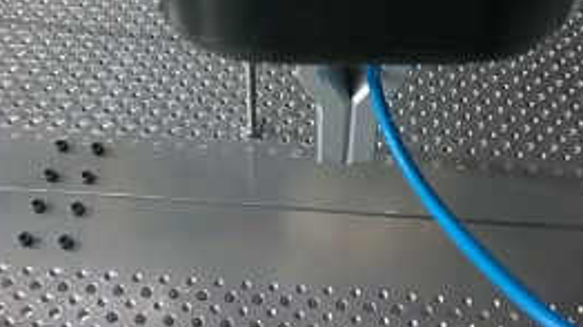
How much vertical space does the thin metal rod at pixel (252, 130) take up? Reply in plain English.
I'd say 6.9 cm.
